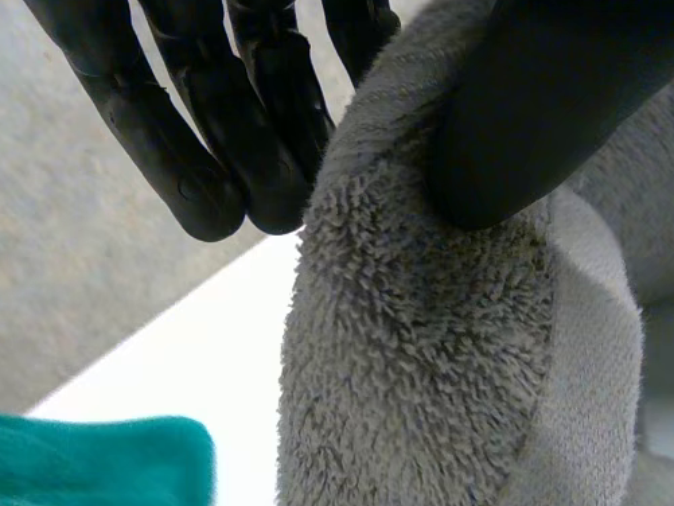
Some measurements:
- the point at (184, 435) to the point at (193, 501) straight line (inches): 2
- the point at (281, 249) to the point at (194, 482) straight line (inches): 14
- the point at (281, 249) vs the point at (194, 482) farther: point at (281, 249)
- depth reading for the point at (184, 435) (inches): 15
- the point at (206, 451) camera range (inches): 15
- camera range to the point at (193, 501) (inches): 13
